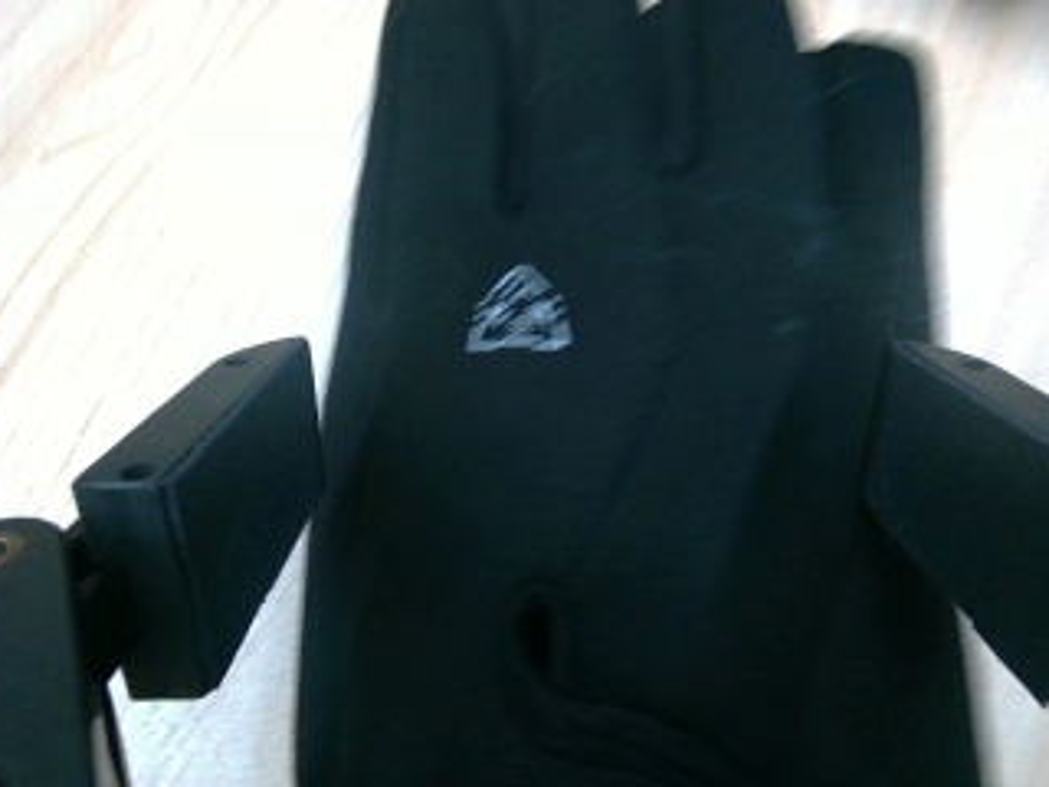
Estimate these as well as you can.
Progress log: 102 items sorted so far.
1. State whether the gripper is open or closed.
The gripper is open.
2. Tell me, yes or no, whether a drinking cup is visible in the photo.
No, there isn't one.
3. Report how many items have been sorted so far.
102 items
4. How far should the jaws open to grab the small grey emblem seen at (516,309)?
About 1.7 cm
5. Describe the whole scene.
A black fabric glove with a small grey emblem lies on a pale, wood-grained surface. Dark gripper jaws are visible at the left and right of the view. The picture is somewhat blurry.
